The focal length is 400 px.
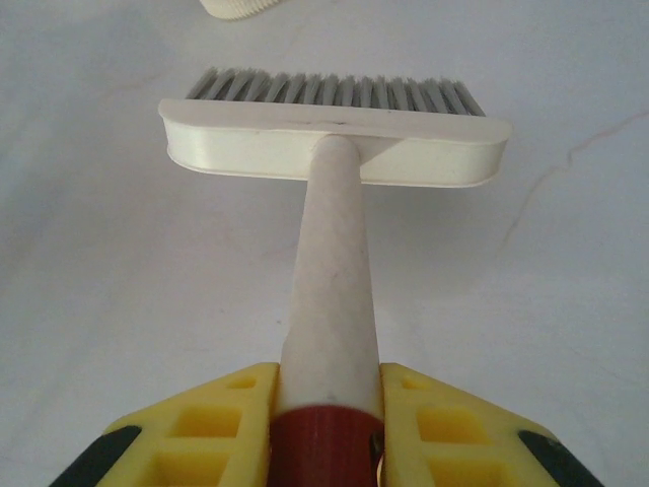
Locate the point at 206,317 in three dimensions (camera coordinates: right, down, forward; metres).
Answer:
(-0.085, 0.054, 0.291)

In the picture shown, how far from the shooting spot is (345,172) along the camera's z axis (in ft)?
0.456

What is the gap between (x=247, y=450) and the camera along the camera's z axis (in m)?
0.062

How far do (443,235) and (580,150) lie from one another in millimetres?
103

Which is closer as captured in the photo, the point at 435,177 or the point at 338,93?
the point at 435,177

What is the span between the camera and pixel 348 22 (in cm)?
35.9

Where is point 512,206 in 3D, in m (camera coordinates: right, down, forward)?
(0.122, -0.024, 0.254)

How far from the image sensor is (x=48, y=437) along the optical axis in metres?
0.294

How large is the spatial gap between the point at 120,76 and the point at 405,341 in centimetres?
41.4

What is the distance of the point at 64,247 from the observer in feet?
1.192

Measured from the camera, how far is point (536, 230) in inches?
9.60

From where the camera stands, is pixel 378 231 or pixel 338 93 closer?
pixel 338 93

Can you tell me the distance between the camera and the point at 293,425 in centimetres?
7.5

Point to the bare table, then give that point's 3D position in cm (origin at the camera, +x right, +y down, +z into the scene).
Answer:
[122,304], at (-16.1, 4.9, 31.9)

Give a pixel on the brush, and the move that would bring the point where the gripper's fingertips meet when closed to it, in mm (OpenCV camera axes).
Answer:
[335,152], offset (3, -68, 56)

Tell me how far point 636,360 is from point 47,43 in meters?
0.684

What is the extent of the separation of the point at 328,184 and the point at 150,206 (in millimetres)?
265

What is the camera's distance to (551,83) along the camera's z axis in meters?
0.277

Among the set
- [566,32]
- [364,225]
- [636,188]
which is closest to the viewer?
[364,225]
